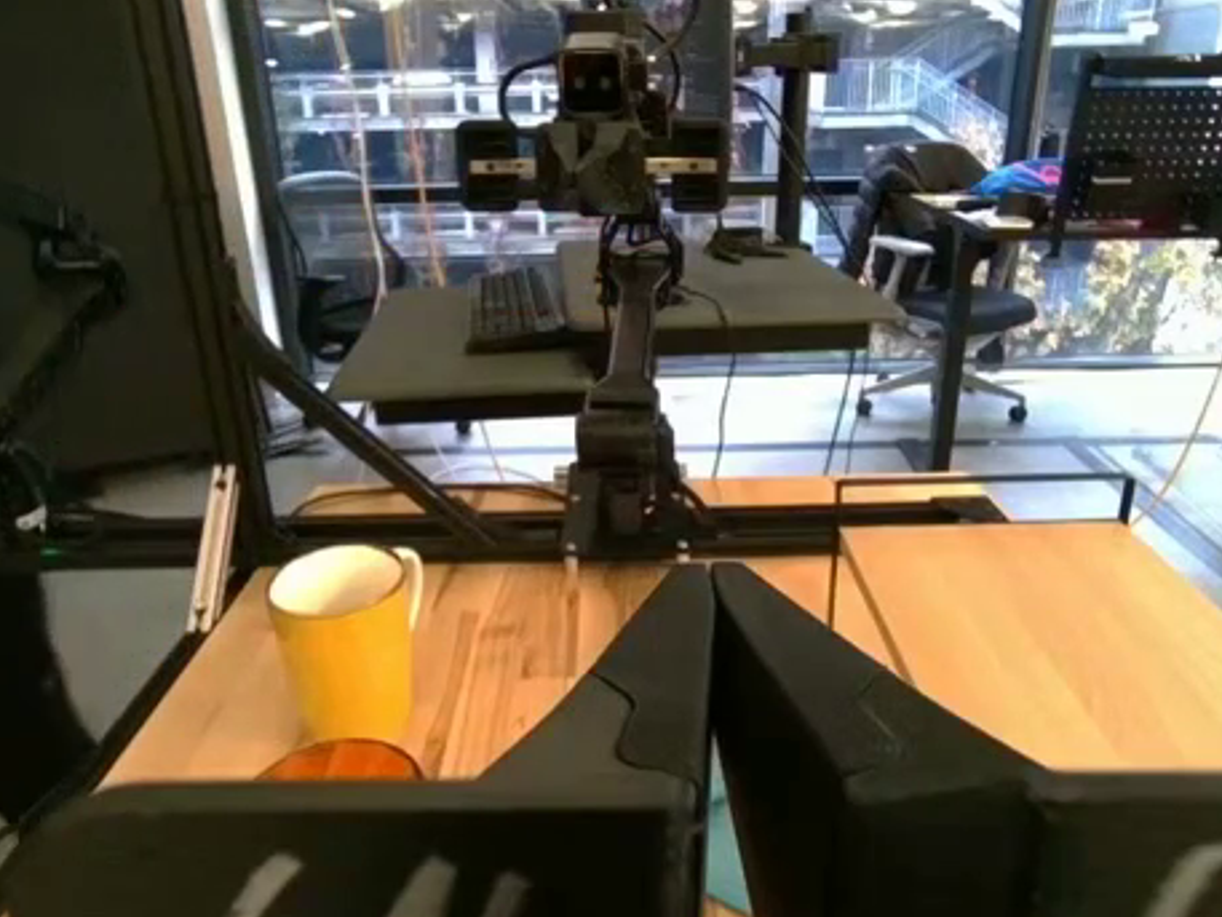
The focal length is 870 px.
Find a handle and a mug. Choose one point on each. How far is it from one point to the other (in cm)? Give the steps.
Handle: at (407, 554), depth ≈ 65.2 cm
Mug: at (346, 592), depth ≈ 62.8 cm
Offset in the image plane ≈ 4.6 cm
Depth offset = 65.2 − 62.8 = 2.4 cm
Straight-line distance = √(offset in the image plane² + depth offset²) = √(4.6² + 2.4²) = 5.2 cm
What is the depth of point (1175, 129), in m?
2.085
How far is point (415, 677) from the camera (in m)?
0.679
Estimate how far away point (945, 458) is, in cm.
295.6
